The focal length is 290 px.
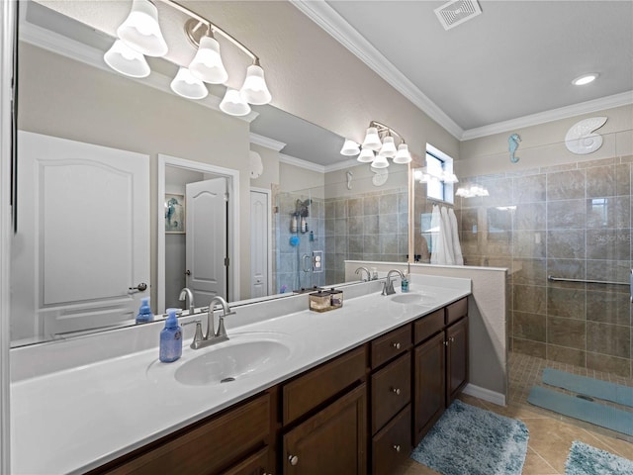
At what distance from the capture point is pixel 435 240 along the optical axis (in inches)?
110

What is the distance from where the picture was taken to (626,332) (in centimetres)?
232

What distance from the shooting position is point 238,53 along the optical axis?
55.2 inches

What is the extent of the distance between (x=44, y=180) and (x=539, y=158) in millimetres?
3627

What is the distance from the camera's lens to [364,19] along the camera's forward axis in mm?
1845

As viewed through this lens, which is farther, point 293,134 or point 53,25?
point 293,134

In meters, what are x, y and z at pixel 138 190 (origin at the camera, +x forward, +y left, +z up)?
(1.08, 0.66, 0.17)

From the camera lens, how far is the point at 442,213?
2896mm

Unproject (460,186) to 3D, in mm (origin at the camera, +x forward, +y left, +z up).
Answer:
(3068, -1512, 535)

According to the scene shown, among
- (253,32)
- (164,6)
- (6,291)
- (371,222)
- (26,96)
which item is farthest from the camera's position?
(371,222)

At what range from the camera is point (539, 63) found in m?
2.25

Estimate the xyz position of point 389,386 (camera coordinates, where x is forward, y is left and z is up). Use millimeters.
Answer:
(1347, -335, -686)

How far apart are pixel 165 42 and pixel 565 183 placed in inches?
127

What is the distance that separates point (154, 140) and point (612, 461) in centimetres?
278

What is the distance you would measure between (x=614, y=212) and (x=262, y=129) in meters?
2.78

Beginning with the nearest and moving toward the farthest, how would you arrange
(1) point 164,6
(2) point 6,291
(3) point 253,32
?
1. (2) point 6,291
2. (1) point 164,6
3. (3) point 253,32

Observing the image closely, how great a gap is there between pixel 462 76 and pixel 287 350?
102 inches

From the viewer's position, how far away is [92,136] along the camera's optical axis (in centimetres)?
97

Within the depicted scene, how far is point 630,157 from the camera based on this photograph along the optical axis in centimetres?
231

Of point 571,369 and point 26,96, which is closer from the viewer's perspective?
point 26,96

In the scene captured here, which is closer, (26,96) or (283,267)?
(26,96)

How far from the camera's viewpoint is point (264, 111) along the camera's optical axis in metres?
1.53

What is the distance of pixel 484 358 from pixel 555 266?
1171 mm
